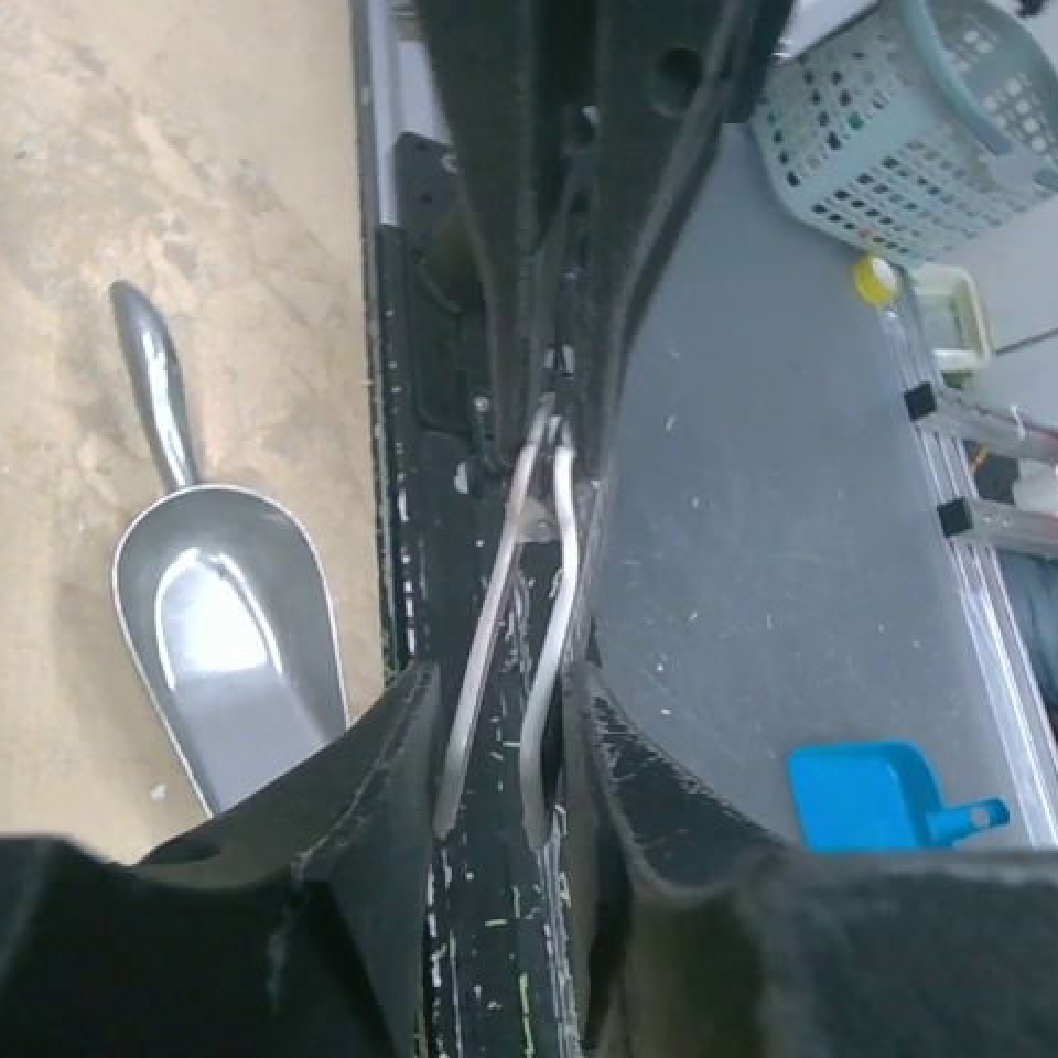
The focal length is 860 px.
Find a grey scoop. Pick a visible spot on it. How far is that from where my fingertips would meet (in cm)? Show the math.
Where the fingertips would meet: pixel (501, 681), depth ~ 14.8 cm
Grey scoop: pixel (217, 574), depth ~ 36.5 cm
Ahead = object depth - fingertip depth = 36.5 - 14.8 = 21.7 cm
Right of the fingertips ~ -13.3 cm
Down from the fingertips ~ -0.9 cm
Straight-line distance = sqrt(ahead**2 + right**2 + down**2) = sqrt(21.7**2 + (-13.3)**2 + (-0.9)**2) = 25.5 cm
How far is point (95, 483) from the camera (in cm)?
35.3
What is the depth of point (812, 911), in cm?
3.2
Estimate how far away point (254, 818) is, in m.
0.082
